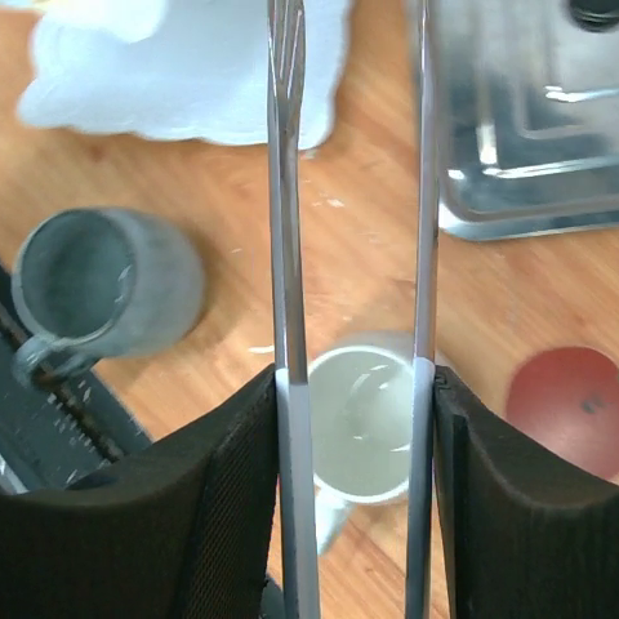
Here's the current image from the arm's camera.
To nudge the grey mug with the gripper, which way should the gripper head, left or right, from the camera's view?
left
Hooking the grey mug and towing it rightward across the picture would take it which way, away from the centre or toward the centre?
toward the centre
